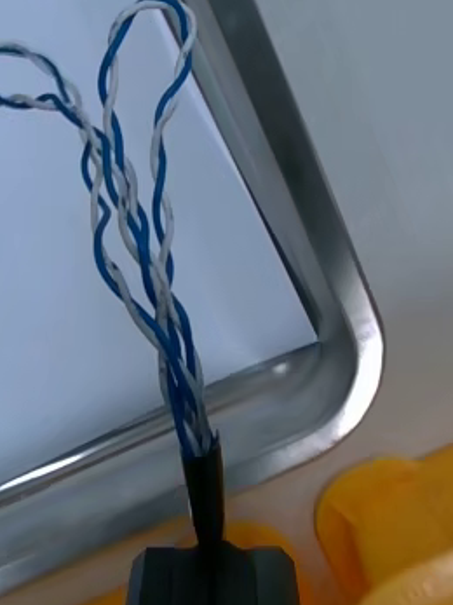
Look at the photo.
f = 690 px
### I want to know how far the metal tray at (246, 110) is from the camera. Give it in cm.
20.3 cm

### Camera-to-spot at (23, 178) range? Give it in cm.
22.0 cm

### Report the depth value at the spot at (431, 590). Give it in cm.
21.5 cm

### Distance of the spot at (121, 361) from the lens? Give it in cm.
24.6 cm

### is the camera less than 10 cm away from the spot at (370, 422)
Reply YES or NO.
NO

### Depth to the spot at (91, 597), please. Give it in cm.
27.9 cm

### Depth estimate for the spot at (432, 271), please. Give it in cm.
25.0 cm

